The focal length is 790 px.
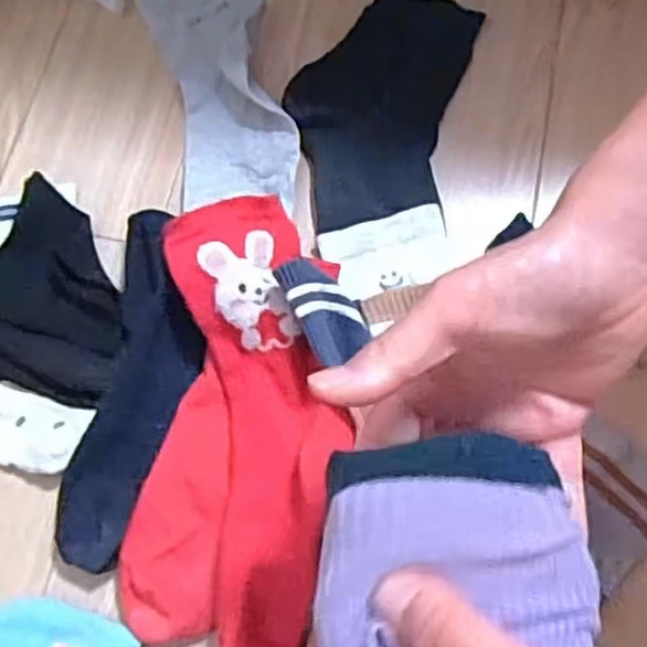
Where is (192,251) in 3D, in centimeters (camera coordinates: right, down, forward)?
(-7.8, -4.3, 46.8)

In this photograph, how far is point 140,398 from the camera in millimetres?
487

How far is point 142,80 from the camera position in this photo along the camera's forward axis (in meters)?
0.564

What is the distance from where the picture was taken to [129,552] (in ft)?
1.494

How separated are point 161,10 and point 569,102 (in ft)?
1.005

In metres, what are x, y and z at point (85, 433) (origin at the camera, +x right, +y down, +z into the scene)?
(-0.145, 0.066, 0.484)

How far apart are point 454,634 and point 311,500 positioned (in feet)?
0.640

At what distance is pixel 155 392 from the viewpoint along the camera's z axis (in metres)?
0.487

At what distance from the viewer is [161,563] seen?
0.452 metres

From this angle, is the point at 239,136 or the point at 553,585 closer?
the point at 553,585

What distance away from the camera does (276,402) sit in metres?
0.459

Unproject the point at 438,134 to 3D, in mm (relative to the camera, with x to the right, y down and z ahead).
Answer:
(81, -133, 548)

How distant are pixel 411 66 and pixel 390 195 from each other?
0.103 metres

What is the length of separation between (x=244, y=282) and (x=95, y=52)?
24.1cm

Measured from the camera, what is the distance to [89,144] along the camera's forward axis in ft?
1.824

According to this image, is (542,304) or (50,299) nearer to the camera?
(542,304)

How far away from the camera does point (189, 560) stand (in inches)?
17.82

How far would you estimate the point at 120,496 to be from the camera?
465 millimetres

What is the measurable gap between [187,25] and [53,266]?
0.207m

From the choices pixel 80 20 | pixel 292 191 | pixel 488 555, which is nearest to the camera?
pixel 488 555

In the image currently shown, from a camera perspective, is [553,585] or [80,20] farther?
[80,20]

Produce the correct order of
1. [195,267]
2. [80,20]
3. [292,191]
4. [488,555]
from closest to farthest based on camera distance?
[488,555], [195,267], [292,191], [80,20]

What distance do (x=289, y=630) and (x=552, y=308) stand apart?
0.241 meters
